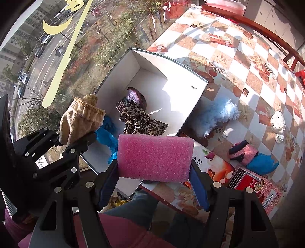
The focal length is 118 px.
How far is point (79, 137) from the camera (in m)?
0.134
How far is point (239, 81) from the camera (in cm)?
26.1
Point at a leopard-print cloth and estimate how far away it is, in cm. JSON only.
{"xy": [141, 120], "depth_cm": 25.8}
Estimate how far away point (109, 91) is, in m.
0.278
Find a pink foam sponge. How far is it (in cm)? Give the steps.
Location: (154, 158)
Endpoints: (117, 155), (191, 160)
Apparent size = sqrt((191 - 117)^2 + (160 - 155)^2) = 74 px
True size: about 6.7 cm
Depth = focal length * true size / apparent size = 118 * 6.7 / 74 = 10.7 cm
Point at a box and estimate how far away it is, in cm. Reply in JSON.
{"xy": [171, 63], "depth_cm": 22.0}
